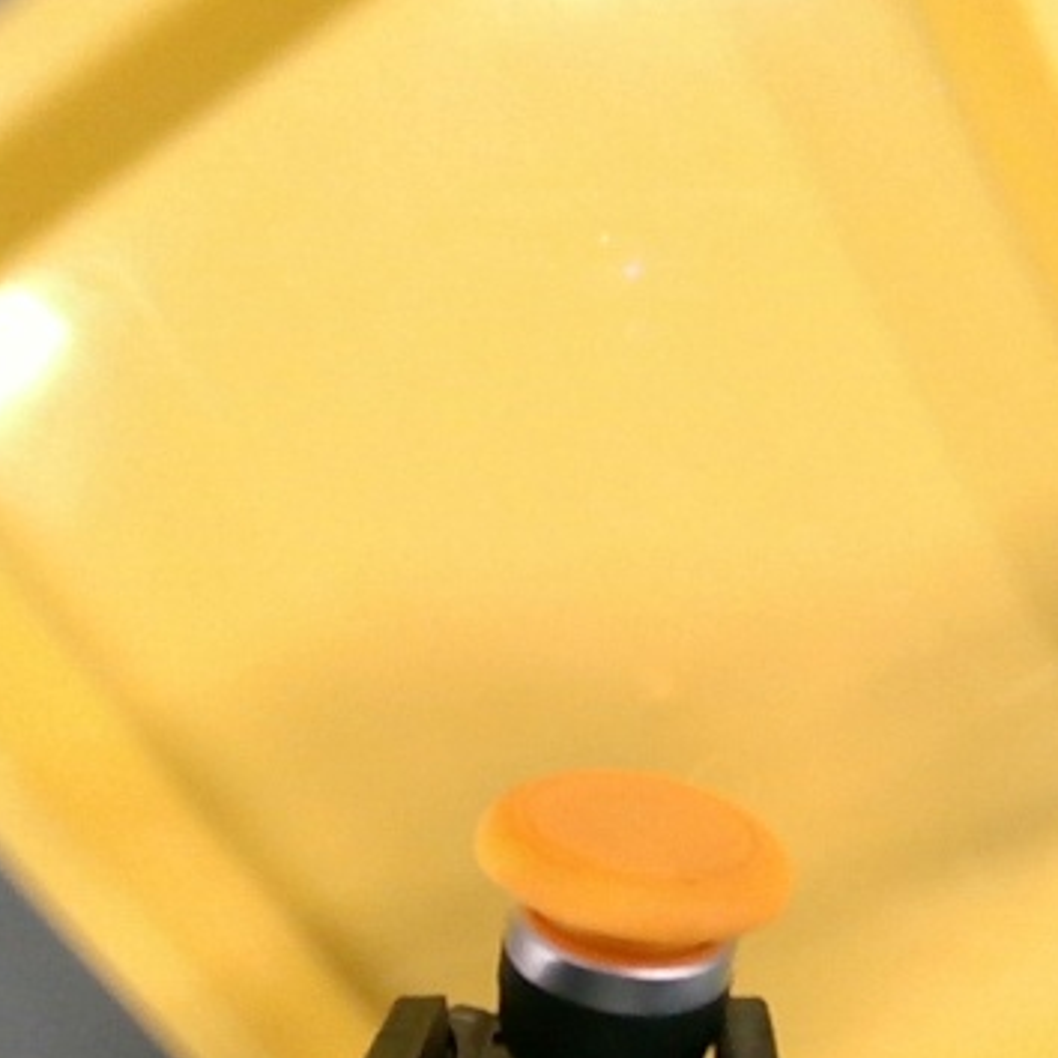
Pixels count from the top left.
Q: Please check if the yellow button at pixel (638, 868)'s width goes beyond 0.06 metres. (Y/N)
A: N
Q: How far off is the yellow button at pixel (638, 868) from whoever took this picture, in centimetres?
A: 14 centimetres from the camera.
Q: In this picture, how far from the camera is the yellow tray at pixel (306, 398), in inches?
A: 9 inches, roughly.
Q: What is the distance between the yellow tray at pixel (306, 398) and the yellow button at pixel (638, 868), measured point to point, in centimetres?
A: About 14 centimetres apart.
